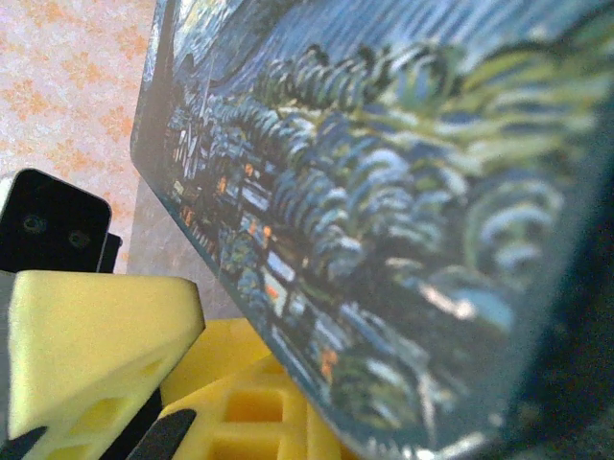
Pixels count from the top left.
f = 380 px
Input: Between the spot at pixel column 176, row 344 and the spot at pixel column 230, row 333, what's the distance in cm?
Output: My estimate is 4.6cm.
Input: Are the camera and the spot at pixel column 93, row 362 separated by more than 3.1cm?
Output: Yes
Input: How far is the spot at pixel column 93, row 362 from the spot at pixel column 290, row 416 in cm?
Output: My estimate is 4.2cm.
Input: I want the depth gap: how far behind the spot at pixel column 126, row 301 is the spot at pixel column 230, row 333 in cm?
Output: 4.4cm more distance.
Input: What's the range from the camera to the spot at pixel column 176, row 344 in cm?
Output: 8.3cm, roughly.
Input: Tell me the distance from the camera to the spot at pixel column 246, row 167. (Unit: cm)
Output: I'd estimate 6.1cm.
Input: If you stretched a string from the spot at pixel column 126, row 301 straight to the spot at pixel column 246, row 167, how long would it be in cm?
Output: The distance is about 4.6cm.
